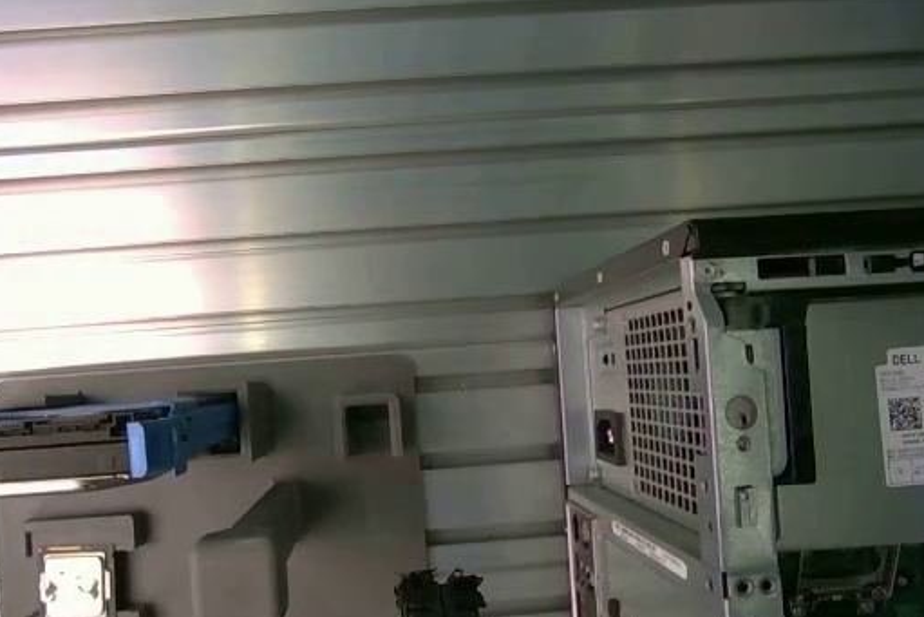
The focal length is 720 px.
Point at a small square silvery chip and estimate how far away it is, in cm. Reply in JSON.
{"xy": [75, 576], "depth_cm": 34.7}
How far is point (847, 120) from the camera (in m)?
0.38
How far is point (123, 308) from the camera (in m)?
0.37
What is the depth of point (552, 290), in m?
0.38
